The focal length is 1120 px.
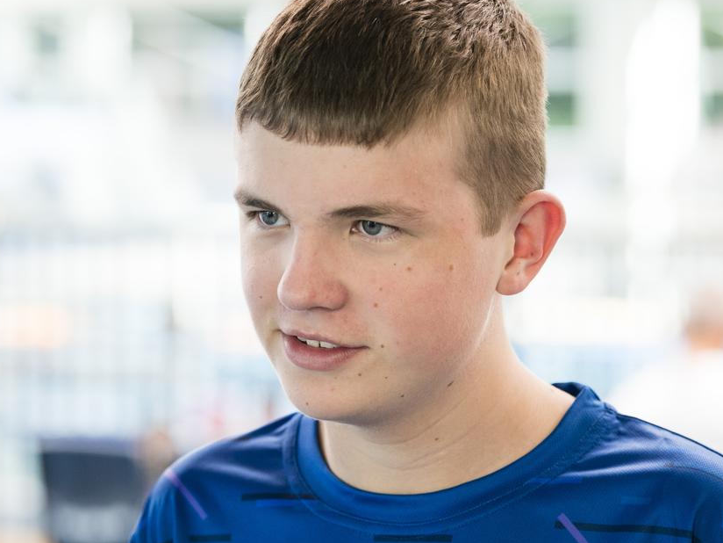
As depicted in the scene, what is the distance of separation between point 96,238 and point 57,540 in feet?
5.84

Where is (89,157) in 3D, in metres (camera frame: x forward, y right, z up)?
(8.02, -1.93, 0.81)

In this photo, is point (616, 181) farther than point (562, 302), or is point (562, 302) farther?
point (616, 181)

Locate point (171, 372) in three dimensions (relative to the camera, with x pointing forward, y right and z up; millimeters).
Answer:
(5054, -851, -454)

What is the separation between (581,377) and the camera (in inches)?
185

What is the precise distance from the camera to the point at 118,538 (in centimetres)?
375

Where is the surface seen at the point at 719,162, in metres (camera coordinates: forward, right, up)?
(7.83, 2.51, 0.76)

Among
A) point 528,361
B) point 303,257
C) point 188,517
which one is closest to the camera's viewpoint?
point 303,257

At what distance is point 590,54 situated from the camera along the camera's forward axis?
7426mm

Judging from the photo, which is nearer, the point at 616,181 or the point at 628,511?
the point at 628,511

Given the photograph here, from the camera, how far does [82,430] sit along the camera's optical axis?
5.14 meters

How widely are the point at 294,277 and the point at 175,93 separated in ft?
28.5

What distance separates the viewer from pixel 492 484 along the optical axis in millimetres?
1004

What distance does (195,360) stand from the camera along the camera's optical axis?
5.04m

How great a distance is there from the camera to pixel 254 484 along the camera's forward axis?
43.8 inches

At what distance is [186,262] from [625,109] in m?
3.42

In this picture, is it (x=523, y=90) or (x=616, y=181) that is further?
(x=616, y=181)

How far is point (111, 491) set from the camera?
3.75m

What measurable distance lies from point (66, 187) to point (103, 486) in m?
4.59

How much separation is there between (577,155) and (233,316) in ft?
11.7

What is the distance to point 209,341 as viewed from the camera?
5082 mm

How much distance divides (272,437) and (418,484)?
198 millimetres

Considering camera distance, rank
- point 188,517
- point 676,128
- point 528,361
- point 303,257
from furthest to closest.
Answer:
point 676,128, point 528,361, point 188,517, point 303,257
